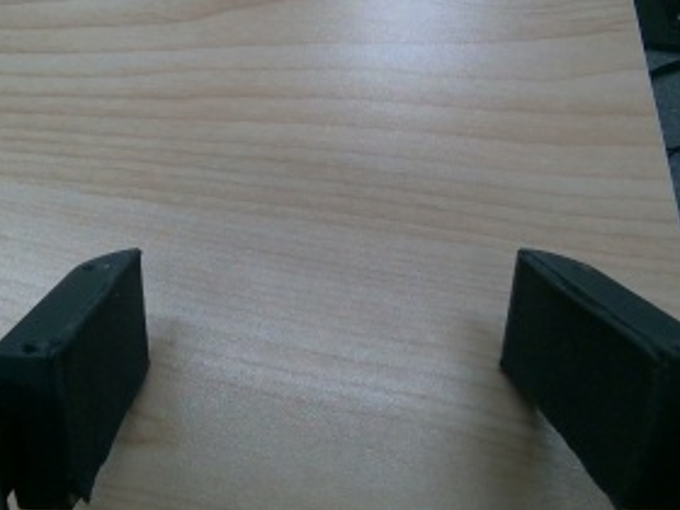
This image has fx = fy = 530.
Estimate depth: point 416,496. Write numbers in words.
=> Ninety-five millimetres.
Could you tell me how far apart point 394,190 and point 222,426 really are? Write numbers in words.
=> Sixty-six millimetres.
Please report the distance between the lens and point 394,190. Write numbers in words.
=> One hundred twenty-seven millimetres.
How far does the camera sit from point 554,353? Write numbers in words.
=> Eighty-two millimetres.
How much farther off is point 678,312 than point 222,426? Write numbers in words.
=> Twenty-one millimetres.
